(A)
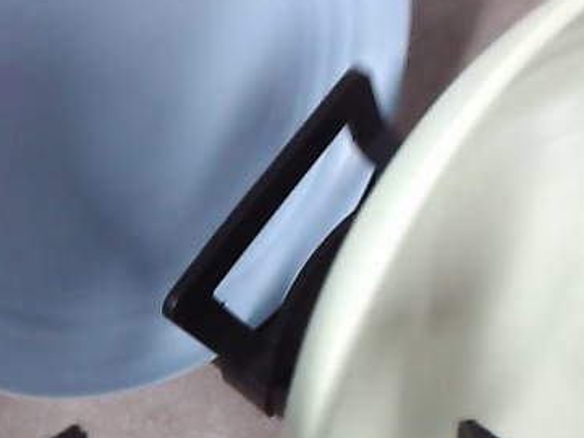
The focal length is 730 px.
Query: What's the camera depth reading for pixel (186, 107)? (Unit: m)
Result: Roughly 0.251 meters
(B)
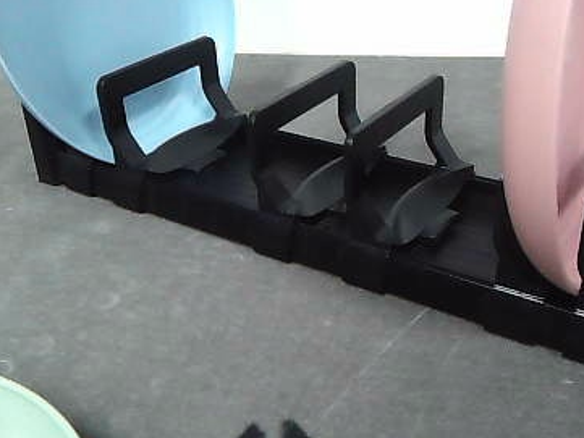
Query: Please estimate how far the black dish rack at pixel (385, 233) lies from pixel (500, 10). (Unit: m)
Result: Roughly 0.390 meters
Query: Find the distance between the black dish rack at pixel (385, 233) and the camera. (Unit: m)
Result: Roughly 0.367 meters
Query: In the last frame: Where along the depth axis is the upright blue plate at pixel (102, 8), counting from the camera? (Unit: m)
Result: Roughly 0.475 meters
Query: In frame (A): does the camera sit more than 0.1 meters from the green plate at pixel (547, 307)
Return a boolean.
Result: True
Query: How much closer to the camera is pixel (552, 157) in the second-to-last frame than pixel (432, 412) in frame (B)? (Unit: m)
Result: 0.133 meters
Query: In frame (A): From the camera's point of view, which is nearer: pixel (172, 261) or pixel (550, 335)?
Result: Pixel (550, 335)
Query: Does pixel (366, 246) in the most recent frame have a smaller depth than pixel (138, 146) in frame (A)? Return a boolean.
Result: False
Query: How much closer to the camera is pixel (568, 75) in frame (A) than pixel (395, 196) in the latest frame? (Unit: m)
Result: 0.294 meters
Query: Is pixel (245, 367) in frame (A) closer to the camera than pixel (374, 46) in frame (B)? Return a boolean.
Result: True
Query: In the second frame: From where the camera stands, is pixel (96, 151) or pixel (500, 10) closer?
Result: Pixel (96, 151)
